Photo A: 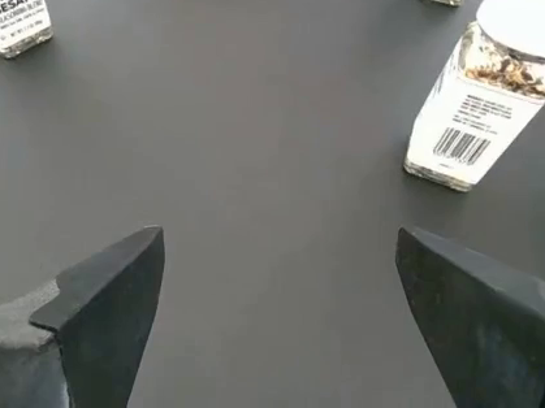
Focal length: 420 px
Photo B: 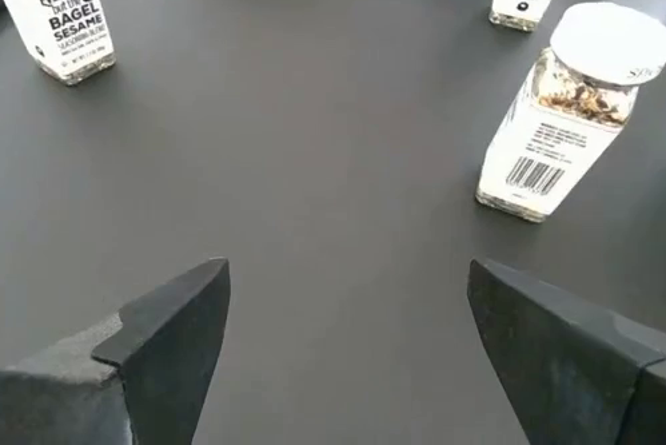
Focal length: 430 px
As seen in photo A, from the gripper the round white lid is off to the right.
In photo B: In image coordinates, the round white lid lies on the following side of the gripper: right.
